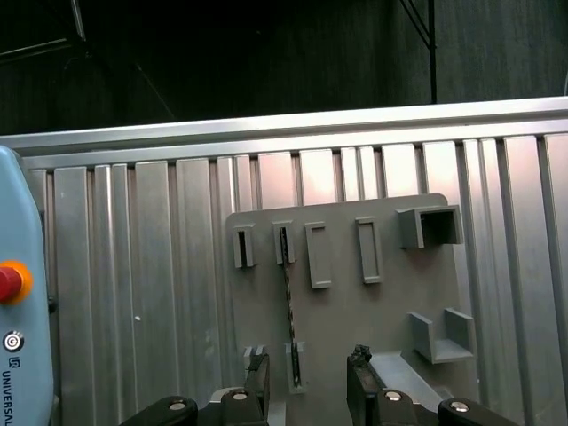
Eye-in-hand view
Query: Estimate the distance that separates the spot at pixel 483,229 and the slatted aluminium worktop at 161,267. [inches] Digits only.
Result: 12.1
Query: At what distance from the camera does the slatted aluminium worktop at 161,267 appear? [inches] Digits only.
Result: 13.0
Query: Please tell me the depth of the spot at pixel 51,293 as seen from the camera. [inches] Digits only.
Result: 12.9
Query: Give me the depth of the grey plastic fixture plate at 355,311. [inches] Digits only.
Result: 12.6
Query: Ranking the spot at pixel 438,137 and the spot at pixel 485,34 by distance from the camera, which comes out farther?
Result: spot at pixel 485,34
